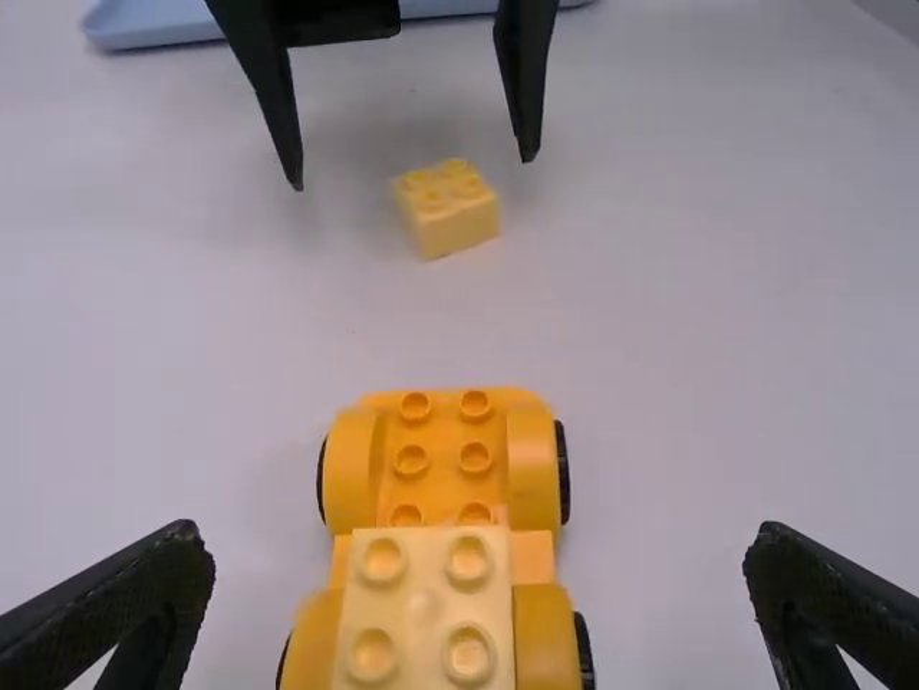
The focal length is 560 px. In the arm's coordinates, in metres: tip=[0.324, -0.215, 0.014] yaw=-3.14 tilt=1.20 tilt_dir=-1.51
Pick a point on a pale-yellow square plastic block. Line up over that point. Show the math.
Pale-yellow square plastic block: at (425, 611)
Spot straight below the gripper: (483, 579)
Gap right in the image ≈ -0.011 m
Gap up in the image ≈ -0.005 m
Image right, in the arm's axes = (cos(yaw), sin(yaw)) = (cos(-3.14), sin(-3.14)) = (-1.000, -0.002)
Image up, in the arm's axes = (-sin(yaw), cos(yaw)) = (0.002, -1.000)
Move = gap right · image right + gap up · image up = -0.011 · (-1.000, -0.002) + (-0.005) · (0.002, -1.000) = (0.011, 0.005) m
Goal = tip + move = (0.324, -0.215) + (0.011, 0.005) = (0.335, -0.210) m
Length of the move = √(0.011² + 0.005²) = 0.012 m
Lined up to begin with (within 0.02 m)? 0.012 < 0.02, so yes
